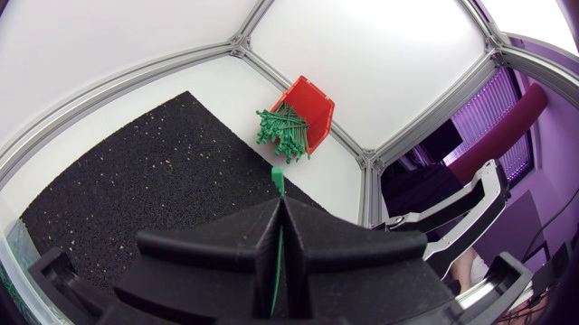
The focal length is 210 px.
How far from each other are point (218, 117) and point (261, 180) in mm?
185

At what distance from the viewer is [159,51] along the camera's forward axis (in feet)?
1.333

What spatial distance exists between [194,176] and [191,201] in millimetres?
49

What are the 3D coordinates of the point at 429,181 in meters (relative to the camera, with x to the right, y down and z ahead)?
(0.755, 0.173, 0.838)

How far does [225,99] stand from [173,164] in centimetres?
26.2

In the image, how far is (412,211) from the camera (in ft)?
3.065

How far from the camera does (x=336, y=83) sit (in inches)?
27.65

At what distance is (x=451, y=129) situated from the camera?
143.6 centimetres

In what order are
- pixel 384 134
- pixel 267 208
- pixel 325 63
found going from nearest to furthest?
1. pixel 267 208
2. pixel 325 63
3. pixel 384 134

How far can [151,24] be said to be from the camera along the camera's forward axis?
314 mm

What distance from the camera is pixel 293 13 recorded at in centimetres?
61.2

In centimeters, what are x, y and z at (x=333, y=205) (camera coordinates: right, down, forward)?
(14.4, 16.0, 53.6)

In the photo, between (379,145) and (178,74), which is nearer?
(178,74)

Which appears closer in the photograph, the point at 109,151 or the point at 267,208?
the point at 267,208

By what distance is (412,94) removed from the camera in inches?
24.32

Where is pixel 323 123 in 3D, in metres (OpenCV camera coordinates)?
(0.119, -0.067, 0.563)

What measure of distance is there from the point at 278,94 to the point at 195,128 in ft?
1.277

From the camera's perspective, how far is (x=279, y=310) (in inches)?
10.61

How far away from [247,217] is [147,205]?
0.277m

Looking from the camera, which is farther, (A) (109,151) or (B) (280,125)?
(B) (280,125)

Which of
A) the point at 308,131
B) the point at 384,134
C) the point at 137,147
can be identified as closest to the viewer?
the point at 137,147

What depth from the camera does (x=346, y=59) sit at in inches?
25.34

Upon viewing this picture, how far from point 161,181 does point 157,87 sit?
25.3 cm
